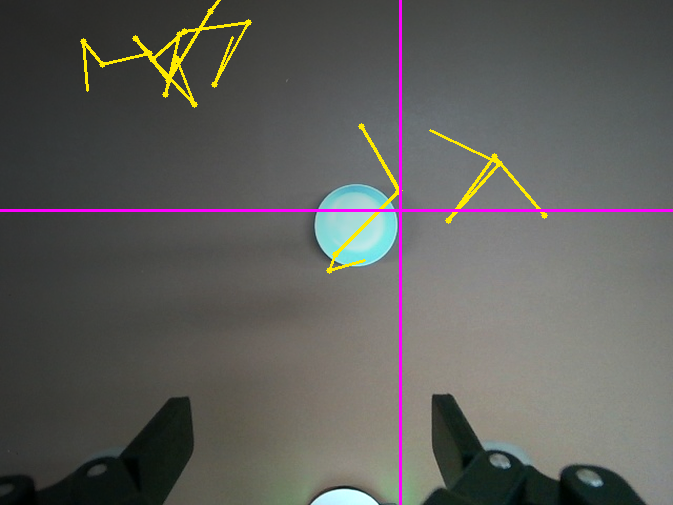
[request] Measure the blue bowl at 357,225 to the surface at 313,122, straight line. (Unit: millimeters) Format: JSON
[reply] {"estimate_mm": 164}
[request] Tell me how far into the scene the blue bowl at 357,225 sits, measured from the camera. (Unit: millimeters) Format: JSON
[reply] {"estimate_mm": 620}
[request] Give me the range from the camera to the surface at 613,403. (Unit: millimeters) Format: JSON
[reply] {"estimate_mm": 683}
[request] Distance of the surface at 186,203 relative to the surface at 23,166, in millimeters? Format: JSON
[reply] {"estimate_mm": 251}
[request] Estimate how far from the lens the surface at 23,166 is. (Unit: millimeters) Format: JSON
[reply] {"estimate_mm": 610}
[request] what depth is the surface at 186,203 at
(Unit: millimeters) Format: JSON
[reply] {"estimate_mm": 619}
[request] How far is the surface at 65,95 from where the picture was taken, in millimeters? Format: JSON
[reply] {"estimate_mm": 589}
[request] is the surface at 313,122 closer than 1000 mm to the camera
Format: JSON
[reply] {"estimate": true}
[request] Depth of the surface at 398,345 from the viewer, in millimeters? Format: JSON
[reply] {"estimate_mm": 666}
